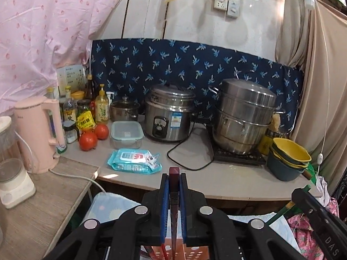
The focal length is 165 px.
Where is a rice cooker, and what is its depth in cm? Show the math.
Location: (169, 114)
Edge pixels: (145, 112), (191, 115)
Apparent size = √((191 − 145)² + (115 − 112)²) = 46 px
True size ≈ 22.3 cm
Depth = focal length × true size ÷ apparent size = 165 × 22.3 ÷ 46 = 80.0 cm
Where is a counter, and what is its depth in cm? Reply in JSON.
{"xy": [227, 175], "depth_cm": 65.5}
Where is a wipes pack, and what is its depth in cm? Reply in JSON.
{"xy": [134, 162], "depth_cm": 58.0}
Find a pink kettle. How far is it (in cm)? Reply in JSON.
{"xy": [38, 132], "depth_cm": 38.9}
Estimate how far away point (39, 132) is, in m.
0.39
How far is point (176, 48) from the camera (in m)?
0.87
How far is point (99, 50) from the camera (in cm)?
89.9
